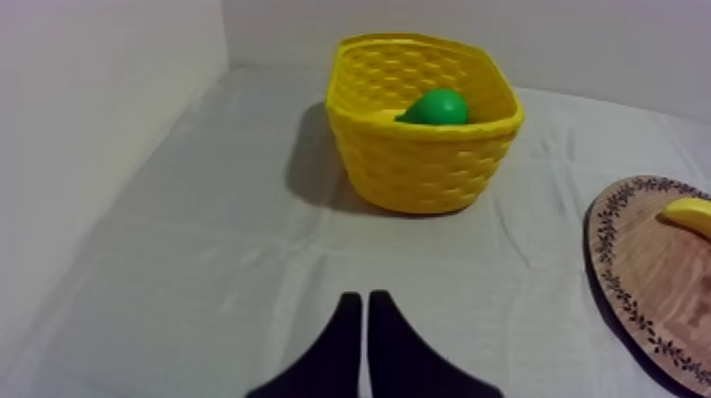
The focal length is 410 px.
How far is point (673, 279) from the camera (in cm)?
33.1
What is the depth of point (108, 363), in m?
0.29
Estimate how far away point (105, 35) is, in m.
0.39
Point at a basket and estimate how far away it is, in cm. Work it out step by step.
Location: (420, 167)
Edges: (325, 105), (509, 143)
Span in the image = √((509 - 325)² + (143 - 105)²) = 188 px
True span ≈ 17.4 cm
Distance = focal length · true span / span in the image = 410 · 17.4 / 188 = 37.9 cm
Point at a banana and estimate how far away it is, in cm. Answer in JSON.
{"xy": [687, 212], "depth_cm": 38.2}
